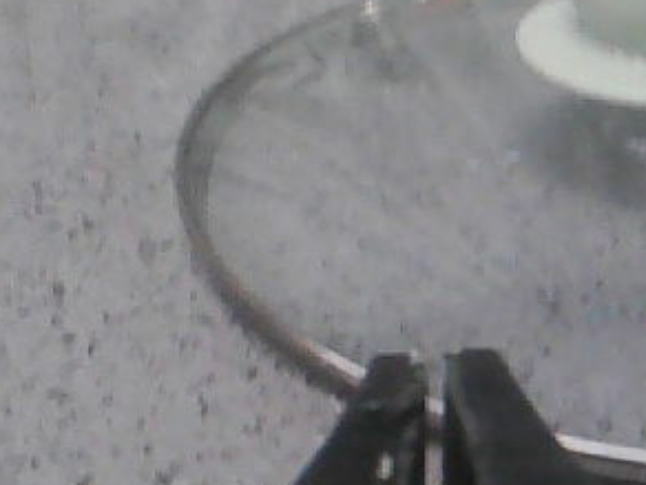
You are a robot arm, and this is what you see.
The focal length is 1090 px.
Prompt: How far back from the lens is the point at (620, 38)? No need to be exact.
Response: The camera is 25 centimetres from the point at (620, 38).

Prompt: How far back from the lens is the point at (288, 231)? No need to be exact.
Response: The camera is 26 centimetres from the point at (288, 231).

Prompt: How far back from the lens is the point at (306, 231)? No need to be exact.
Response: The camera is 26 centimetres from the point at (306, 231).

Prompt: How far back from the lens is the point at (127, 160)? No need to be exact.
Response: The camera is 30 centimetres from the point at (127, 160).

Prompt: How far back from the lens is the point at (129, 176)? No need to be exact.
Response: The camera is 29 centimetres from the point at (129, 176).

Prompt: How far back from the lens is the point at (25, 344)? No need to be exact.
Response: The camera is 23 centimetres from the point at (25, 344).

